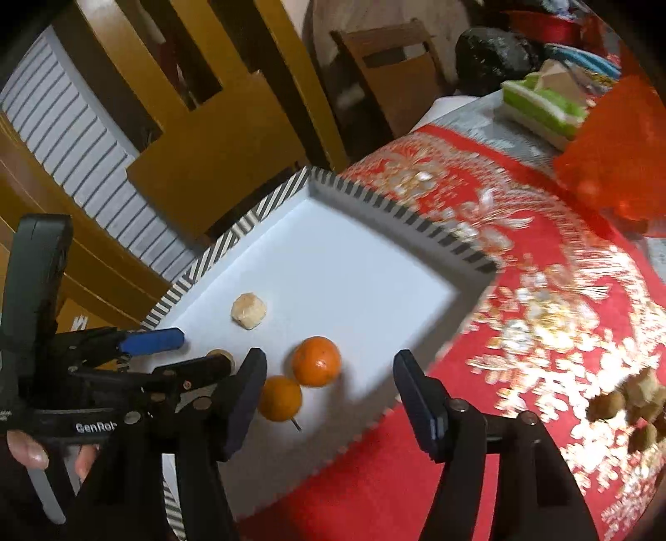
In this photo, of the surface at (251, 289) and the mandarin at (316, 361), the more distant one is the surface at (251, 289).
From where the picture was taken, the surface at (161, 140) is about 408 millimetres away.
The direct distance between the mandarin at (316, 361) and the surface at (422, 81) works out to 870 millimetres.
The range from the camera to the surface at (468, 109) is 316 millimetres.
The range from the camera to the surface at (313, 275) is 229 millimetres.
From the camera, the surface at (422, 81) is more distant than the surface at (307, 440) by 416 millimetres.
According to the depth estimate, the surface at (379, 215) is 222 millimetres from the camera.
